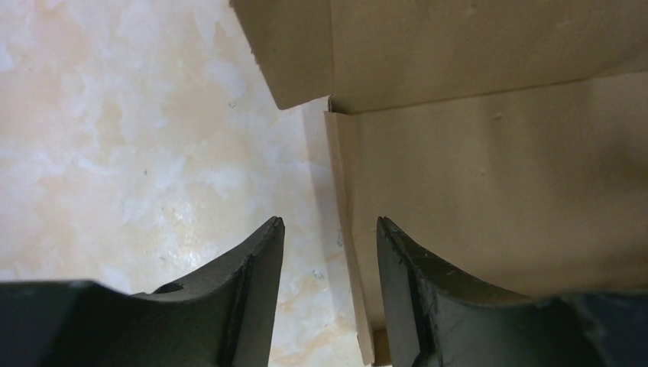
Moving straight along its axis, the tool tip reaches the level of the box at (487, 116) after 6.8 cm.
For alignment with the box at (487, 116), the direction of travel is right.
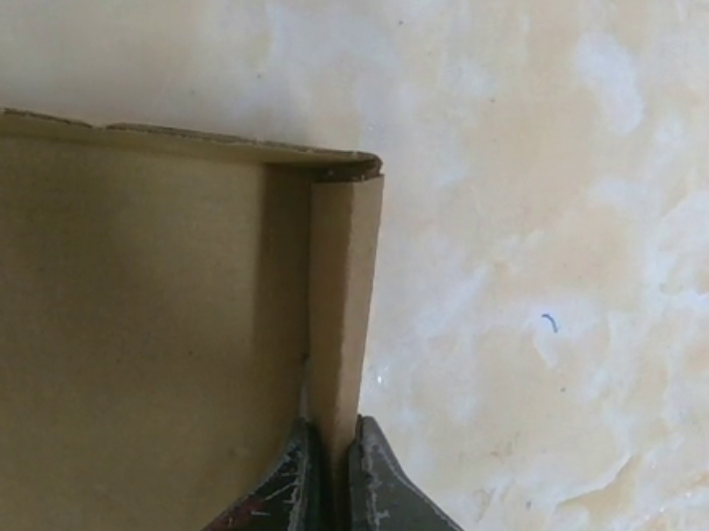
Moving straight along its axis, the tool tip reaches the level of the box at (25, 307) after 0.5 cm.
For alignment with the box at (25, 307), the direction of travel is left.
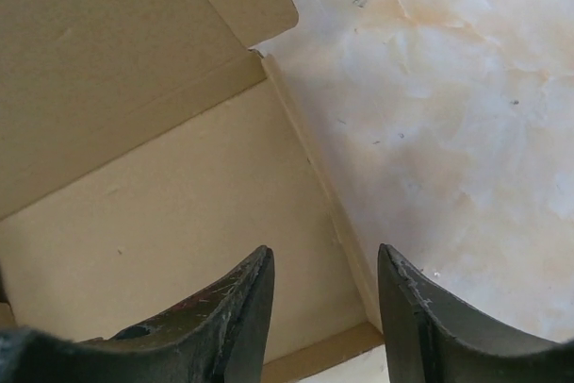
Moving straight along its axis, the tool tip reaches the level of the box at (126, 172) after 6.6 cm.
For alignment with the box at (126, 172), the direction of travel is left.
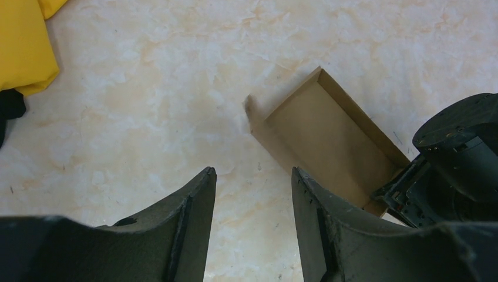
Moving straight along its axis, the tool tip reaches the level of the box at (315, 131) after 16.7 cm.
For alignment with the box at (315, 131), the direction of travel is right.
